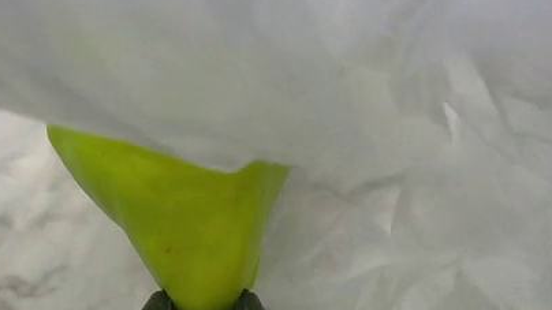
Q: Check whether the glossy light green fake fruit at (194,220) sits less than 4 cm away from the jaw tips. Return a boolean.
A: True
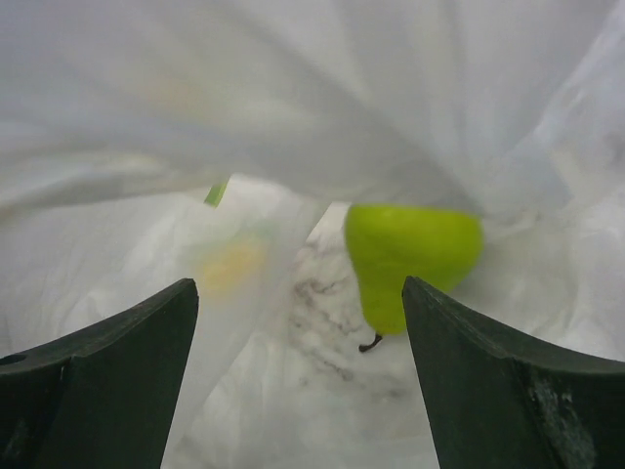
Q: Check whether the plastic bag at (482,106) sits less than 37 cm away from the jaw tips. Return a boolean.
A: True
